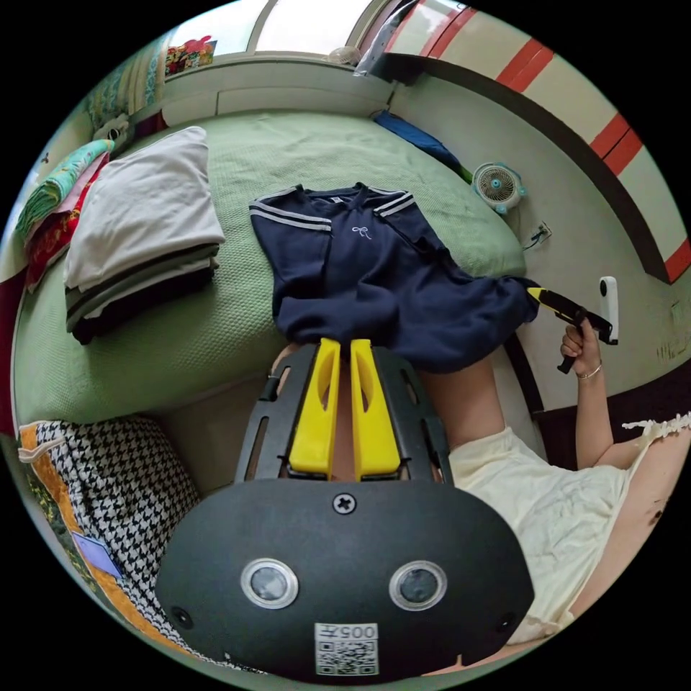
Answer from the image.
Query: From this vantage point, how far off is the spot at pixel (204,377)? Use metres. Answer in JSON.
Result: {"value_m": 0.312}
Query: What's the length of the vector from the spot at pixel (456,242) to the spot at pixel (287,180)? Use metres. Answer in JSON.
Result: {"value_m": 0.574}
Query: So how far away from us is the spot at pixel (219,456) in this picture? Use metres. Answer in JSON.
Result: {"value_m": 0.632}
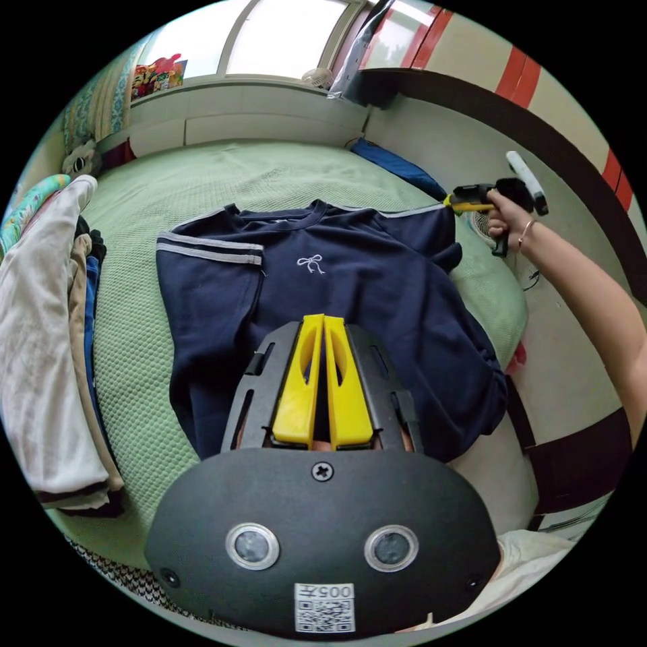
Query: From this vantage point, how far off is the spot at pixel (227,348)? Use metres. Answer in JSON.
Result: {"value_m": 0.173}
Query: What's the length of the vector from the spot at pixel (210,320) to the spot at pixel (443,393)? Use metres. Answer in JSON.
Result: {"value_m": 0.330}
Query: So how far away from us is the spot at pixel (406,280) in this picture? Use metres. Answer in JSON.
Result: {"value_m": 0.317}
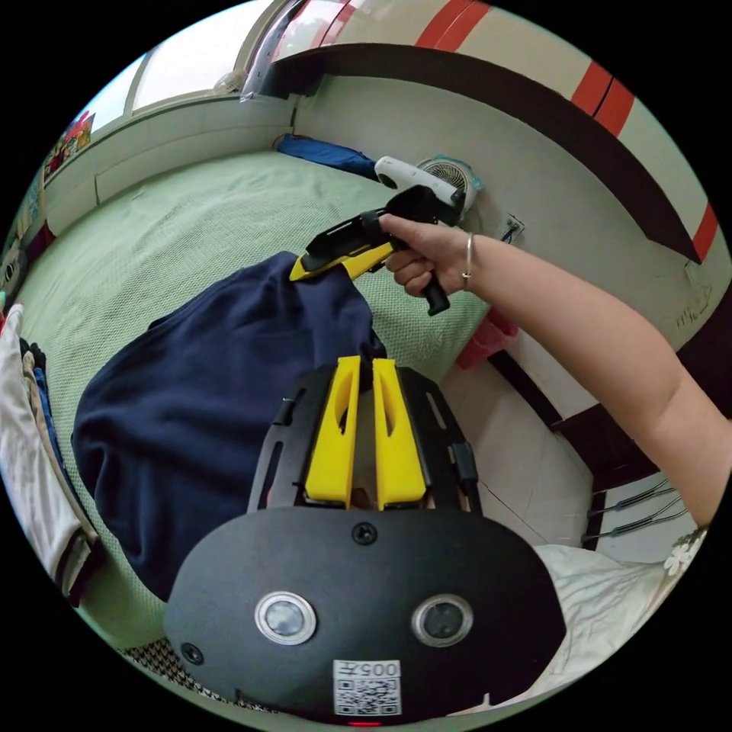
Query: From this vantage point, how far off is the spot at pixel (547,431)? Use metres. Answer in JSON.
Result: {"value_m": 1.299}
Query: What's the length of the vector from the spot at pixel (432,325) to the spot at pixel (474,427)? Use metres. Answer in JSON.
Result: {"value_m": 0.902}
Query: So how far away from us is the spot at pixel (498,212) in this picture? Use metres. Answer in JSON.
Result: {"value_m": 0.740}
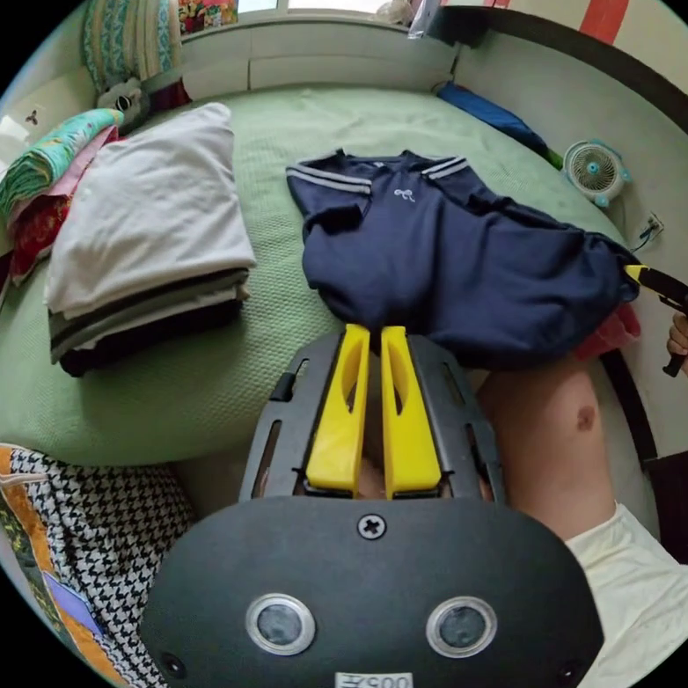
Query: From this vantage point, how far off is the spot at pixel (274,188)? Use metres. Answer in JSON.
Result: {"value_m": 0.457}
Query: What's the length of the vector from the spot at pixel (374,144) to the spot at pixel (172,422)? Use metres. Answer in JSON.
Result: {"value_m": 0.806}
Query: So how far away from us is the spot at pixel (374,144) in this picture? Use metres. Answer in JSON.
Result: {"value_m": 0.575}
